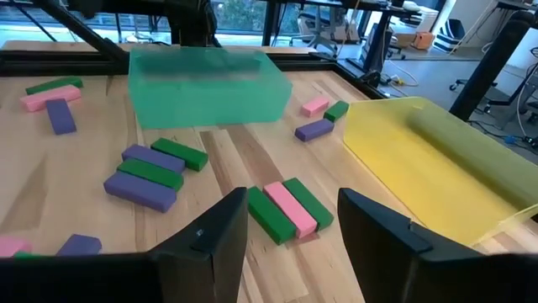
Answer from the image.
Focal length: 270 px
If you slide a sheet of paper up over the printed photo from its bottom edge, which of the pink block near [275, 190] or the blue block near [62, 122] gets hidden first?
The pink block
Which side of the photo is the blue block near [62, 122] on, right or left?
Left
Suppose a robot labels objects in order along a horizontal pass, and the pink block near [275, 190] gets a later label than the blue block near [62, 122]. Did it start at the left or right?
Left
